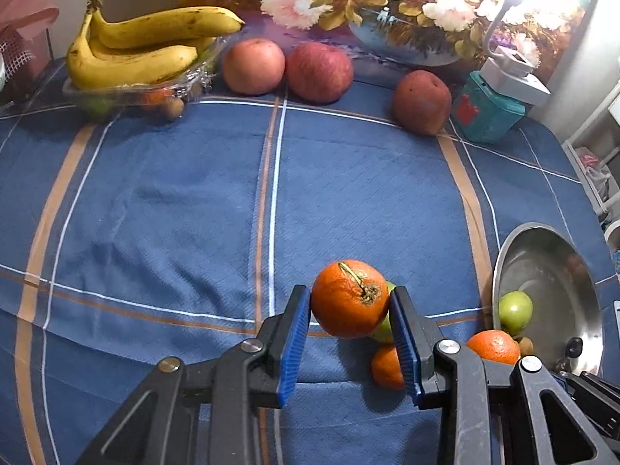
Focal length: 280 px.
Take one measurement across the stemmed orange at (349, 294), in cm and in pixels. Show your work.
True span ≈ 3.4 cm
Edges: (346, 337), (352, 260)
Span in the image = sqrt((352 - 346)^2 + (337 - 260)^2) = 77 px
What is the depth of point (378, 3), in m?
0.271
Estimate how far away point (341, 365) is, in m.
0.179
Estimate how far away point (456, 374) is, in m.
0.064
